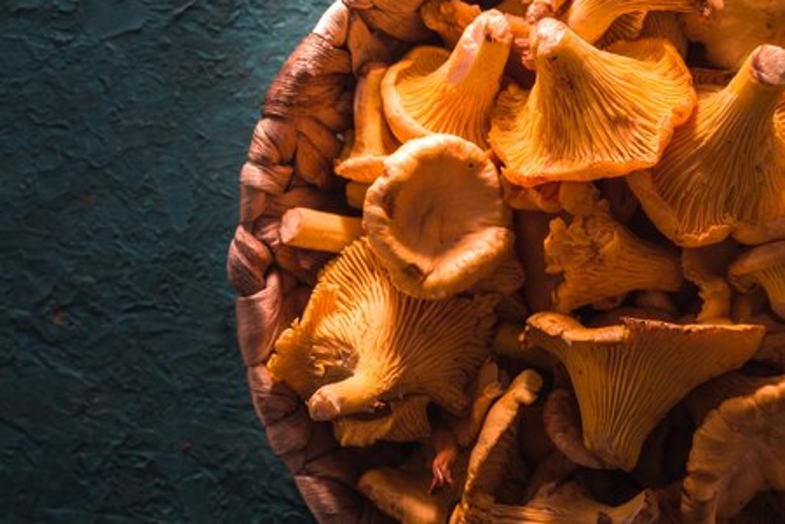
### Let's figure out how wide the mushroom stem near <318, 229> is.
0.4 in

### Where along the depth axis is the mushroom stem near <318, 229>, counting from the camera?
18.4 in

